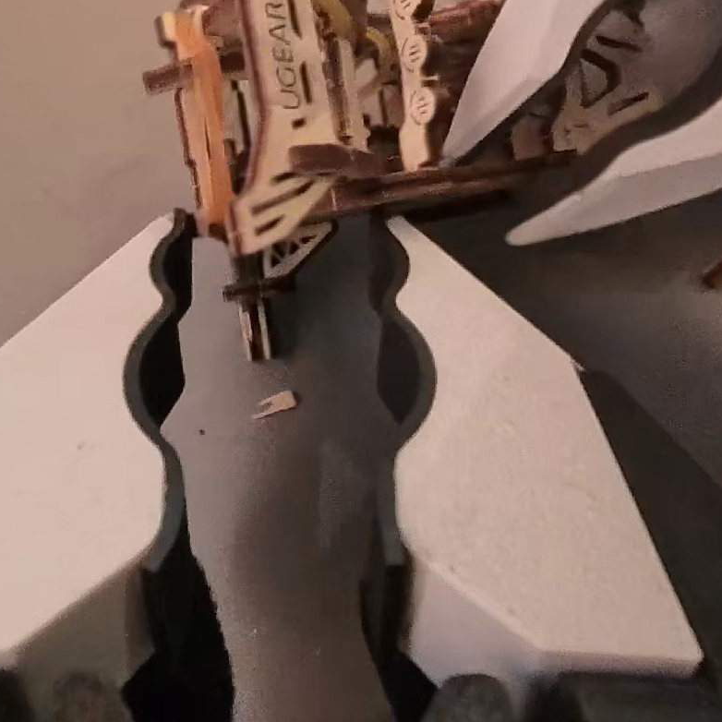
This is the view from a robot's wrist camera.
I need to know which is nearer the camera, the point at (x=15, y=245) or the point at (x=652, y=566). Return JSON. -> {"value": "point at (x=652, y=566)"}
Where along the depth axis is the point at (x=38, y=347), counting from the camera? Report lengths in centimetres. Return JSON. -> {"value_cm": 9.3}
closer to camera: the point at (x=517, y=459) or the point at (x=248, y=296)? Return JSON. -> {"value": "point at (x=517, y=459)"}
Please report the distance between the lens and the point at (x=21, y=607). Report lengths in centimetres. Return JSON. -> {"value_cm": 6.5}
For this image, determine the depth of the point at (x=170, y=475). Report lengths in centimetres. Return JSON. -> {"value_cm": 7.8}
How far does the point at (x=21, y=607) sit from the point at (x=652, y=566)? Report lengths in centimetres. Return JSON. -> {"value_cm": 5.8}
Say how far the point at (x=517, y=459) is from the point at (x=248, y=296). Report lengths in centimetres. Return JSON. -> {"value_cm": 8.3}
